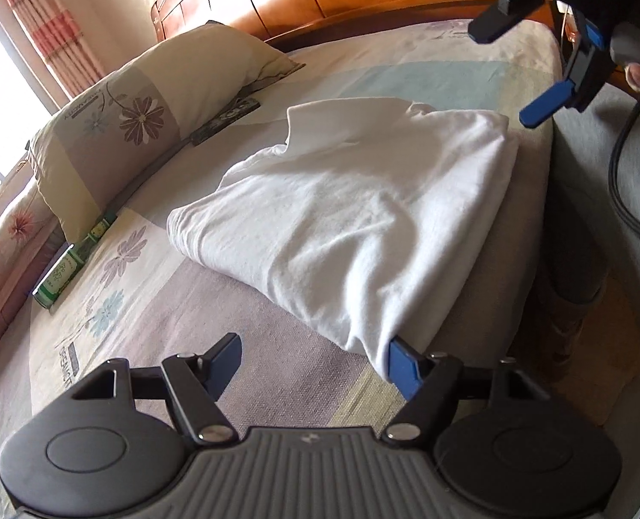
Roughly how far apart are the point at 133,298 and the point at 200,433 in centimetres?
33.1

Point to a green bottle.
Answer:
(73,267)

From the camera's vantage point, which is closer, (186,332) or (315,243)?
(315,243)

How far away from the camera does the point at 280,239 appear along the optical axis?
0.216 metres

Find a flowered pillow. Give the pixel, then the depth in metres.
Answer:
(141, 118), 0.547 metres

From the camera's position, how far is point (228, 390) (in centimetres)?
18.7

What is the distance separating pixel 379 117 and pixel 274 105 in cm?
37.9

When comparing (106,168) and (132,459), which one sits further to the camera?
(106,168)

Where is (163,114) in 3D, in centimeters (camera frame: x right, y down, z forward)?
(-33.0, -31.0, 56.8)

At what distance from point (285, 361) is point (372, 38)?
0.762 m

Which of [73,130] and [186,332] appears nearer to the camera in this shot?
[186,332]

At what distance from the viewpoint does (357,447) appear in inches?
2.17

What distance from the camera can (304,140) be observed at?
0.859ft

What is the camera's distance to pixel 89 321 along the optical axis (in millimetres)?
351

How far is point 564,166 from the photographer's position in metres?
0.223

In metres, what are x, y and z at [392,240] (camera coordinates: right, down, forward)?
(0.042, -0.011, 0.180)

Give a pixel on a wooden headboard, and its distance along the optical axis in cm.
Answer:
[313, 1], 73.4 cm

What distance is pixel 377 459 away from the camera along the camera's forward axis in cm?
5.2

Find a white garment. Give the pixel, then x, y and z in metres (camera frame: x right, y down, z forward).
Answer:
(347, 215), at (0.018, -0.029, 0.210)

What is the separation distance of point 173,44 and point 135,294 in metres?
0.649

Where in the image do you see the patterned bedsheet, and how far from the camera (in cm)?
(269, 318), 21.1 cm

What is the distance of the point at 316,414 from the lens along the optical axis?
6.38 inches
